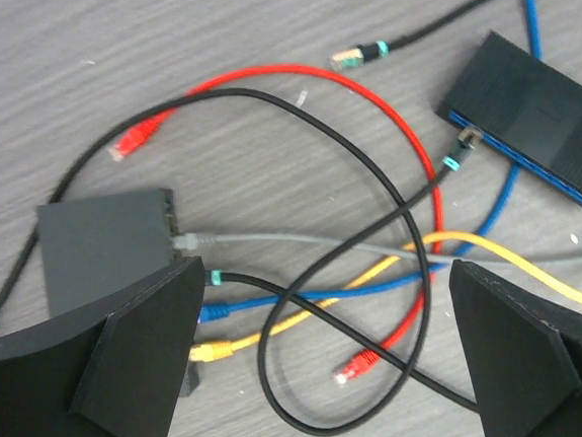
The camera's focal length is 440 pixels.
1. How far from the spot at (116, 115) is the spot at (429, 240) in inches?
10.6 inches.
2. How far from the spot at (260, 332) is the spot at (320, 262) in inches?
3.6 inches.
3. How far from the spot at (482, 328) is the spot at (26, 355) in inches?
4.0 inches.
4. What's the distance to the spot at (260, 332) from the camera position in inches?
13.9 inches.
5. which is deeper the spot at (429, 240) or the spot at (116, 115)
The spot at (116, 115).
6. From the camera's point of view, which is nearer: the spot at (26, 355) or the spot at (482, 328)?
The spot at (26, 355).
